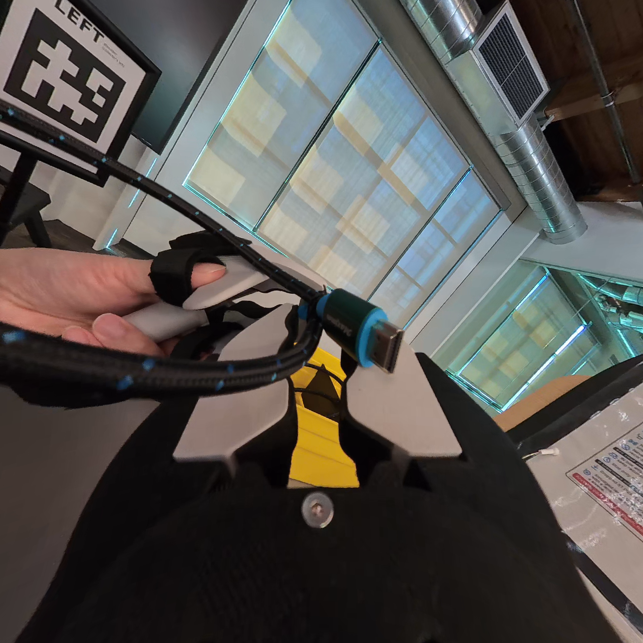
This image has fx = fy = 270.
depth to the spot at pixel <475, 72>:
1.909 m
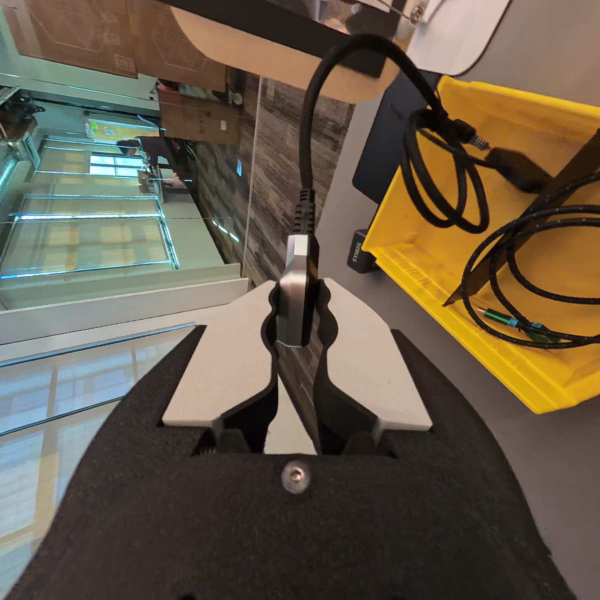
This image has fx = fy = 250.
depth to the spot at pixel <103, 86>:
4.369 m
